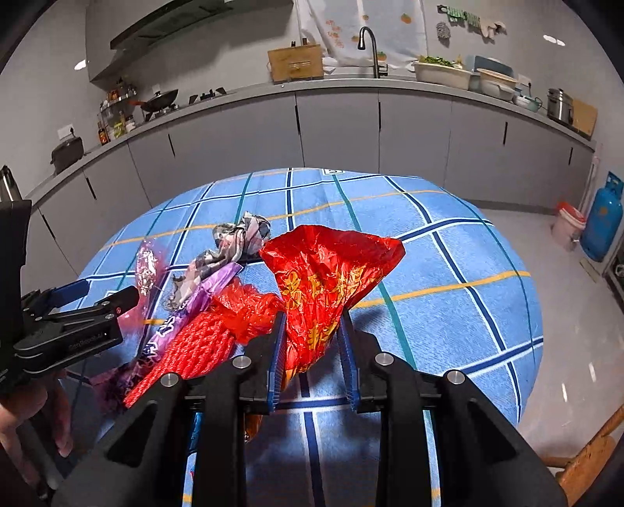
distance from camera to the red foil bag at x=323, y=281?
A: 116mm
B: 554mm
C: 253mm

A

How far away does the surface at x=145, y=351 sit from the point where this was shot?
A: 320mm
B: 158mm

B

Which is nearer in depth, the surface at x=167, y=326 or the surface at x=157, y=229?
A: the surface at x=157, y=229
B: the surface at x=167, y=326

B

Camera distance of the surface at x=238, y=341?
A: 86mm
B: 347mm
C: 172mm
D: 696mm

C

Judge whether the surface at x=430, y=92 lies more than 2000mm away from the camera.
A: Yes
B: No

B

